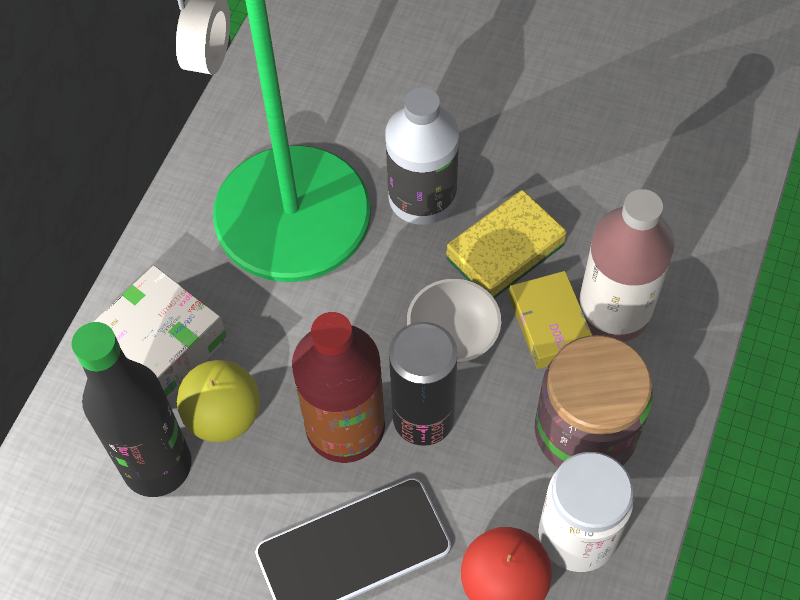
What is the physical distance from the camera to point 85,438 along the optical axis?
1.083m

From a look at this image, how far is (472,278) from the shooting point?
113.7 centimetres

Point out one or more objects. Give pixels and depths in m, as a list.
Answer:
- jar [593, 400]: 0.979 m
- box [164, 327]: 1.083 m

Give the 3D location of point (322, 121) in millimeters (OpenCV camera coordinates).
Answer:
(-76, -176, 1240)

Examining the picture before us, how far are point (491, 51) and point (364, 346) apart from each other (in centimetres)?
44.7

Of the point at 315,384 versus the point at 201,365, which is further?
the point at 201,365

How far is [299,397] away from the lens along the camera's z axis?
39.17 inches

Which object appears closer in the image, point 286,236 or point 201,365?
point 201,365

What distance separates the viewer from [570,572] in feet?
3.341

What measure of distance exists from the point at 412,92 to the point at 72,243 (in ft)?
2.180

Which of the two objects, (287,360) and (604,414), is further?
(287,360)

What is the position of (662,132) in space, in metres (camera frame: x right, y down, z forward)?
(0.256, -0.163, 1.226)

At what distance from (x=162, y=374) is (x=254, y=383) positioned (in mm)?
79

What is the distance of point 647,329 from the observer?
1.123 metres

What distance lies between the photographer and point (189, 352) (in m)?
1.079

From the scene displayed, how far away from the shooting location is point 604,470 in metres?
0.942

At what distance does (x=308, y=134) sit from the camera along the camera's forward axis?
1.233 metres

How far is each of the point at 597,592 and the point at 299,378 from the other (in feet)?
0.975
